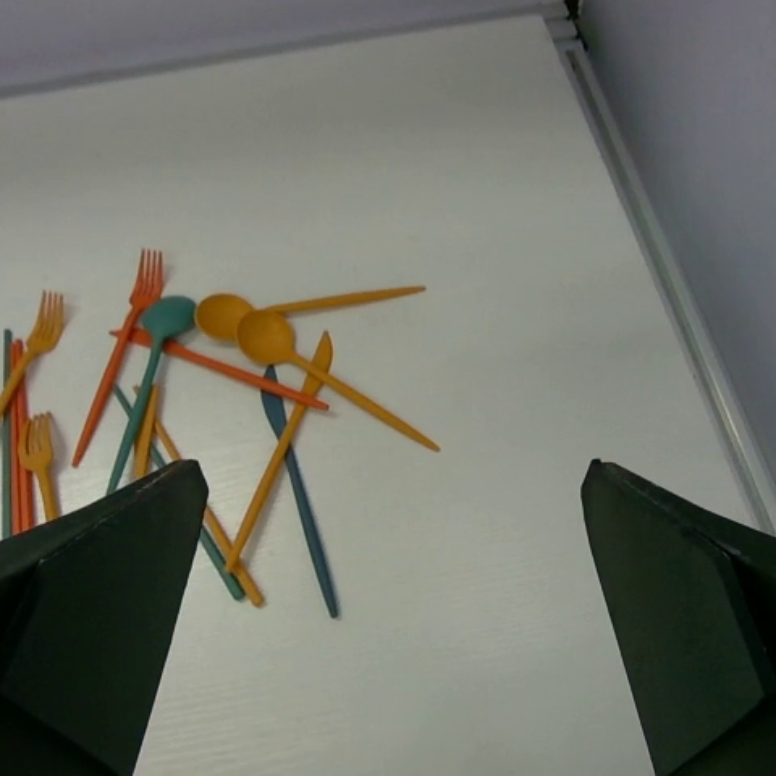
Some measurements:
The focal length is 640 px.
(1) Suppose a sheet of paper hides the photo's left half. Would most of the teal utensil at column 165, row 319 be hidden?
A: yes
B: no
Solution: A
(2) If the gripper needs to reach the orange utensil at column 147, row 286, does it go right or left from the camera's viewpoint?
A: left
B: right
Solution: A
